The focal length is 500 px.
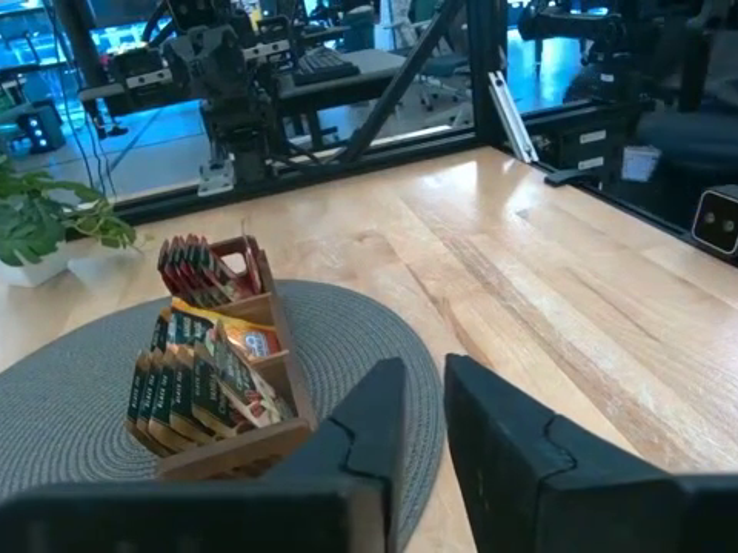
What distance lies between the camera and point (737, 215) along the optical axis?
1.229 feet

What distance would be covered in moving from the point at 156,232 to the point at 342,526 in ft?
2.204

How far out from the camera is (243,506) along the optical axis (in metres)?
0.035

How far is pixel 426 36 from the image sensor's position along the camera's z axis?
2.214 ft

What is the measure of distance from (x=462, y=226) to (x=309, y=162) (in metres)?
0.329

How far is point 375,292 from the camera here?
0.430 m

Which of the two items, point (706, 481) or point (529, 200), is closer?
point (706, 481)

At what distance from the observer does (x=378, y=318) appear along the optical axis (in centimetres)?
39.5

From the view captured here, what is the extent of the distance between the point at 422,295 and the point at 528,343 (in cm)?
10.3

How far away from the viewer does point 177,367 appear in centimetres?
24.2

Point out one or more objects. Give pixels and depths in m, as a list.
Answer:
- tray [226, 447]: 0.230 m

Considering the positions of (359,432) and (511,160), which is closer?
(359,432)

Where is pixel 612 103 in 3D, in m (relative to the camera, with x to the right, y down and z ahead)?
(0.410, -0.291, 0.830)

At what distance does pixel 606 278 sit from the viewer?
39.5 cm

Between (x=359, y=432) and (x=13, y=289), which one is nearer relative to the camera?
(x=359, y=432)

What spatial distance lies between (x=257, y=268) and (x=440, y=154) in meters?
0.468

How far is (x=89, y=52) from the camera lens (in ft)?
3.413

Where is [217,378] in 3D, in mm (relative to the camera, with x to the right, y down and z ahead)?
(-72, 49, 238)
